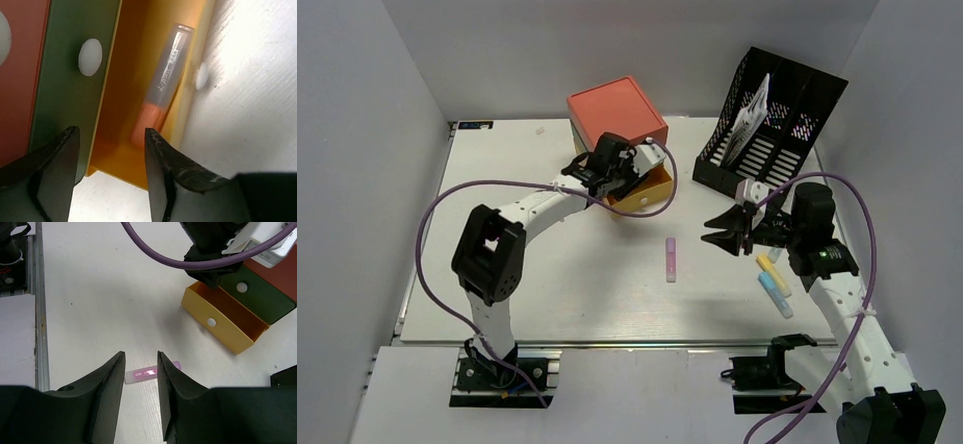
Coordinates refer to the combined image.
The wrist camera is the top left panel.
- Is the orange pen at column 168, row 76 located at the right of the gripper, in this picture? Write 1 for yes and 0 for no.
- 1
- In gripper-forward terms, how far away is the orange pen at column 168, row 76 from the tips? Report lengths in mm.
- approximately 80 mm
